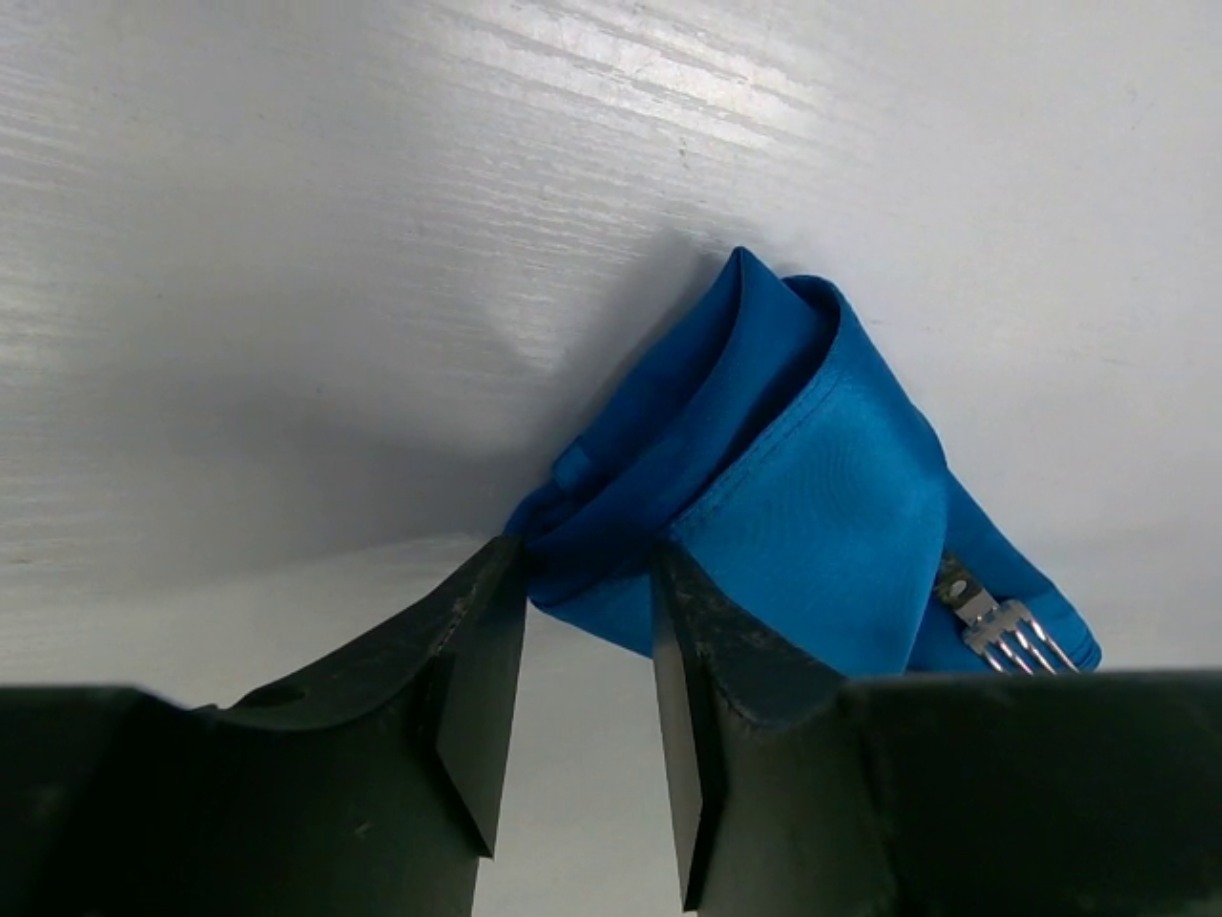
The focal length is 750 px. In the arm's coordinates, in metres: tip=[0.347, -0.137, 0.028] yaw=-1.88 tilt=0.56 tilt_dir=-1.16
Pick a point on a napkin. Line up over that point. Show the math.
Napkin: at (802, 478)
Spot straight below the gripper: (587, 550)
Gap right in the picture ≈ 0.046 m
Gap up in the picture ≈ 0.008 m
Picture right, in the arm's axes = (cos(yaw), sin(yaw)) = (cos(-1.88), sin(-1.88)) = (-0.304, -0.953)
Picture up, in the arm's axes = (-sin(yaw), cos(yaw)) = (0.953, -0.304)
Move = gap right · picture right + gap up · picture up = 0.046 · (-0.304, -0.953) + 0.008 · (0.953, -0.304) = (-0.006, -0.046) m
New position = tip + move = (0.347, -0.137) + (-0.006, -0.046) = (0.341, -0.183) m
Distance to move = √((-0.006)² + (-0.046)²) = 0.046 m
Lined up before the move (within 0.02 m)? 0.046 ≥ 0.02, so no
